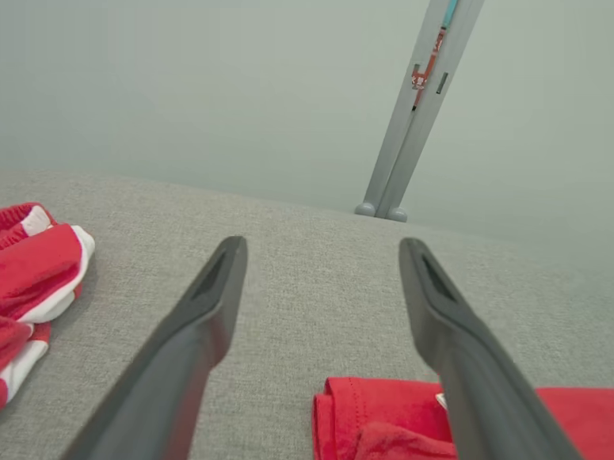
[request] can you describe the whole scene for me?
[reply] two dark gripper fingers reach in over a flat grey surface with a pale wall behind it. there's red and white fabric bunched up on the left and more red fabric at the bottom right. a grey metal post with a strip of red and blue along it stands at the back.
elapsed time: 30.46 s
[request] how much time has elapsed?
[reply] 30.46 seconds have elapsed.
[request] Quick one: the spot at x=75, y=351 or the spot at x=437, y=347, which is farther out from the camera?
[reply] spot at x=75, y=351
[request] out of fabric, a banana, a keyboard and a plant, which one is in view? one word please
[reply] fabric
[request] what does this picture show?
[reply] a gripper held over a grey surface with some red fabric items lying on it.
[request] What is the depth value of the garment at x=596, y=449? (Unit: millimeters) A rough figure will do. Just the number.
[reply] 217
